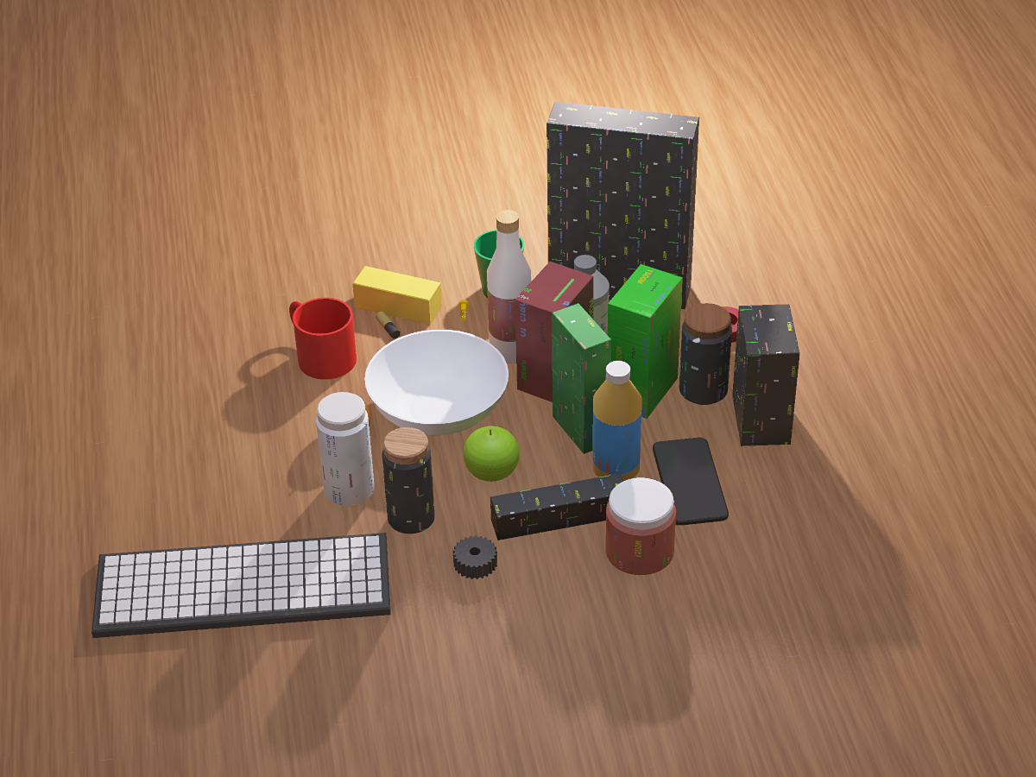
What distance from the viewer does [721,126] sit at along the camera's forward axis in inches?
124.89

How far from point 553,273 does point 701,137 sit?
2.028 feet

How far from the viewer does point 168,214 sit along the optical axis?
9.910 feet

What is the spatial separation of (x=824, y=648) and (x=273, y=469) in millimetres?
755

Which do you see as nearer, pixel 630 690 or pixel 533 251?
pixel 630 690

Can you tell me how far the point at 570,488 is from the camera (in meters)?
2.50

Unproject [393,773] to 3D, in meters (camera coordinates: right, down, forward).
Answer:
(-0.140, 0.432, 2.219)

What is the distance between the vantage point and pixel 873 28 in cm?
338.8

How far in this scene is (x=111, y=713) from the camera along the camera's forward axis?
7.518ft

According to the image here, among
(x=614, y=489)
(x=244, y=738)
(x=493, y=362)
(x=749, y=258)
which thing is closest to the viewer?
(x=244, y=738)

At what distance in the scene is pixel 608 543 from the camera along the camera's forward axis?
7.992 feet

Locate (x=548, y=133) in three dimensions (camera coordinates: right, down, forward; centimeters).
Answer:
(4.1, -34.5, 267.7)

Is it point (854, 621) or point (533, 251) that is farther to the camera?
point (533, 251)

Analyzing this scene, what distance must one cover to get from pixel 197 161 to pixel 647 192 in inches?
31.73

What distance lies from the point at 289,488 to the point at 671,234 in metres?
0.64

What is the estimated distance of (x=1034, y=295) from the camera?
2.84m

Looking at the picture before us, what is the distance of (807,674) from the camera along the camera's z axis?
231.6 cm
